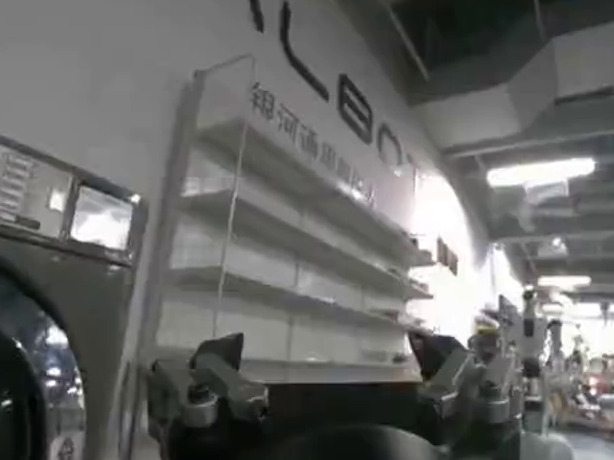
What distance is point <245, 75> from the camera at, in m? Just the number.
2.09
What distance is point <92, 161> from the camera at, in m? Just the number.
1.73
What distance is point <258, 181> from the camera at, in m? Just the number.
2.55
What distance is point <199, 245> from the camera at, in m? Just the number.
2.07
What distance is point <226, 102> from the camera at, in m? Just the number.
2.13
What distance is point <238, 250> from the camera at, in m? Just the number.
2.38
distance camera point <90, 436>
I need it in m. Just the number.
0.71
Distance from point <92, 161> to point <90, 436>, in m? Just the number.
1.28
